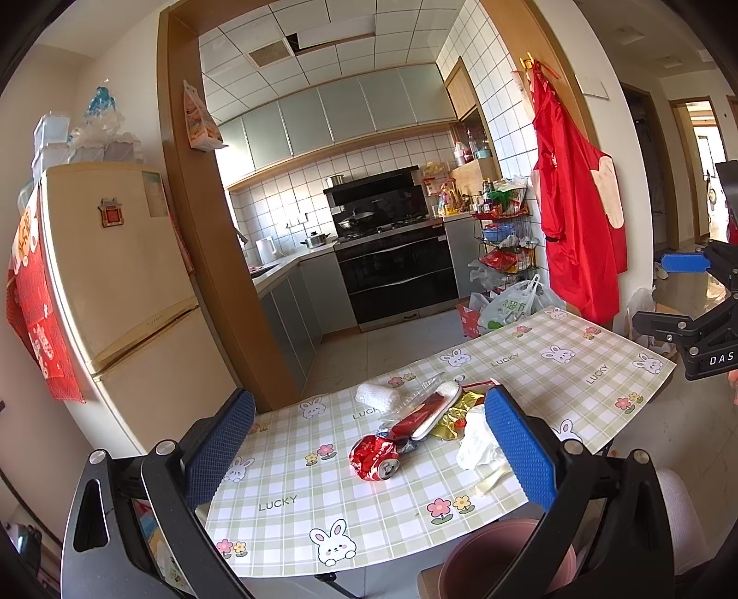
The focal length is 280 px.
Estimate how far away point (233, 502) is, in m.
0.487
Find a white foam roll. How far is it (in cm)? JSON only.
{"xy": [378, 397], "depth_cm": 70.6}
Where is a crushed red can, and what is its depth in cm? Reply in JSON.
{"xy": [372, 457], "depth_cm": 52.1}
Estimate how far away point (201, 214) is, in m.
0.856
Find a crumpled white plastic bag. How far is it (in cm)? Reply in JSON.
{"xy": [478, 440], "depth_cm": 42.2}
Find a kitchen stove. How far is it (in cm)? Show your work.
Pixel: (392, 267)
Edges: (338, 261), (444, 233)
Apparent size = √((444 − 338)² + (261 − 233)²) = 110 px
Actual size ≈ 89.8 cm
Distance = focal length × actual size ÷ apparent size = 280 × 89.8 ÷ 110 = 228.6 cm
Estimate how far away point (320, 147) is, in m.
2.199
